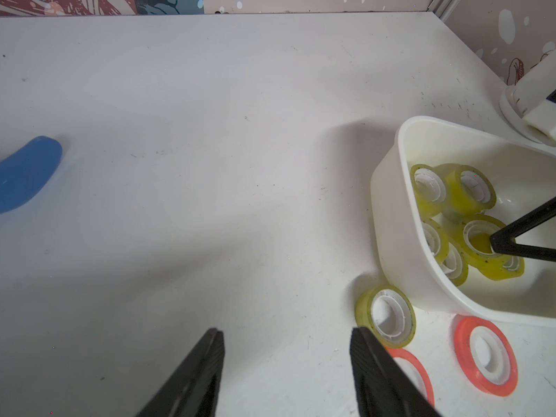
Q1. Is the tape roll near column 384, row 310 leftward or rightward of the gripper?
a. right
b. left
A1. a.

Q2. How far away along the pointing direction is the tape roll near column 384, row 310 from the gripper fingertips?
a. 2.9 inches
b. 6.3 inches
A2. a.

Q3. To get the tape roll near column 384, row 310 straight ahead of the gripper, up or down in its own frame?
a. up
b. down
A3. b.

